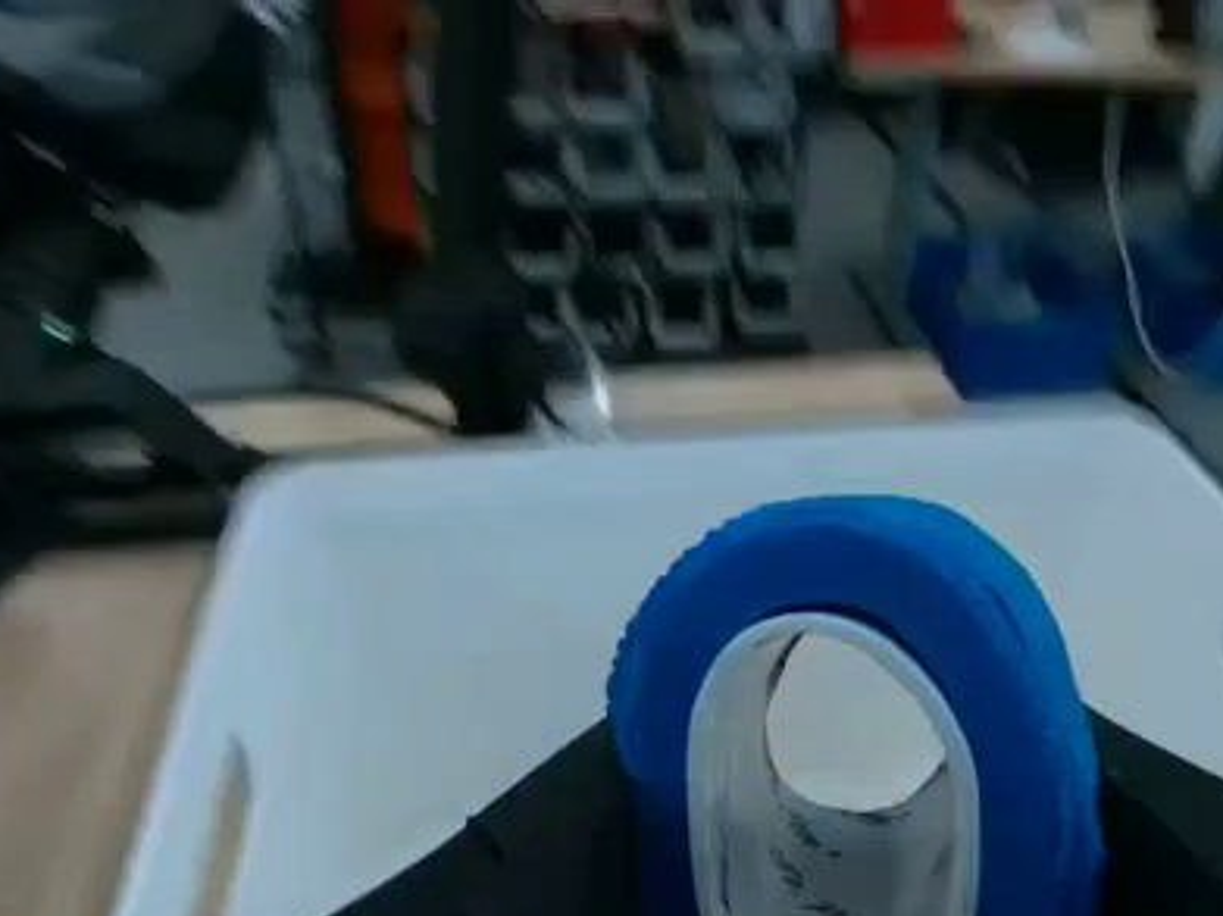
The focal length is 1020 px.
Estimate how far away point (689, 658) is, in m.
0.086
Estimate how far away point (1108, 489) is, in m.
0.468
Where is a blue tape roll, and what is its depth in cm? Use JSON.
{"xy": [883, 561], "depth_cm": 8.1}
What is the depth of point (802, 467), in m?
0.460
